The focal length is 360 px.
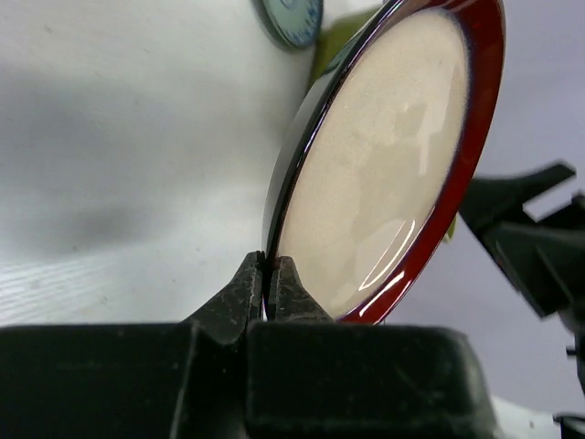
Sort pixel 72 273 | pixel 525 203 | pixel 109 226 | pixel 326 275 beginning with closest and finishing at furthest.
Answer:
pixel 326 275 < pixel 72 273 < pixel 109 226 < pixel 525 203

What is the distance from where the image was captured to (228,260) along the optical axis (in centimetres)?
37.9

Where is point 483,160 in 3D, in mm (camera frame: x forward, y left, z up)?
(732, -405, 128)

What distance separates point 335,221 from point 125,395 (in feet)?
0.517

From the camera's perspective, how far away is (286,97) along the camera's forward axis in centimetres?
45.0

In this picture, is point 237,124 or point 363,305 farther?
point 237,124

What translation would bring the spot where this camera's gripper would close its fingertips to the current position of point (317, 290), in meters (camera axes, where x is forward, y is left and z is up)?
(0.048, -0.023, -0.020)

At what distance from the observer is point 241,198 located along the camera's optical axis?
39.0cm

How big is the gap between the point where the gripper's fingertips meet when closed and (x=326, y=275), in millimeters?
58

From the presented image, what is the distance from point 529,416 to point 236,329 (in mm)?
628

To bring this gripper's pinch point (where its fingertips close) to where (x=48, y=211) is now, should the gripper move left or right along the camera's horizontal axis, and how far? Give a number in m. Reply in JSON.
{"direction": "left", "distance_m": 0.144}

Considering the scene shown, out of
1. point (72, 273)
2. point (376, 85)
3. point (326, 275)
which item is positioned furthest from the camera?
point (72, 273)

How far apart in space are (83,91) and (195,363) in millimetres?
253

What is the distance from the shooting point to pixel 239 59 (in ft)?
1.207

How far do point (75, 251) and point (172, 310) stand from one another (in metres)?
0.105

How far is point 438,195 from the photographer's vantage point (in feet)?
0.845

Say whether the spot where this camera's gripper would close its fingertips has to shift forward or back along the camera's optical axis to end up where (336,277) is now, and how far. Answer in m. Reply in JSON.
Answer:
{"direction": "forward", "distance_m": 0.059}

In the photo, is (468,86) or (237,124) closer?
(468,86)

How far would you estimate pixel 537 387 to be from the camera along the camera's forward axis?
2.413 ft

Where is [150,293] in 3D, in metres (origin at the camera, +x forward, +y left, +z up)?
(0.296, 0.112, -0.058)

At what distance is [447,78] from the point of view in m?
0.195

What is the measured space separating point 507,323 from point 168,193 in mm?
761

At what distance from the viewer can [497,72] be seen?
0.210m

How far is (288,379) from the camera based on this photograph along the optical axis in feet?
0.103

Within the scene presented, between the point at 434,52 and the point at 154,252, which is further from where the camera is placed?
the point at 154,252

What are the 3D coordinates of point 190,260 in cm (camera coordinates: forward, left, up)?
(33.1, 8.8, -3.4)
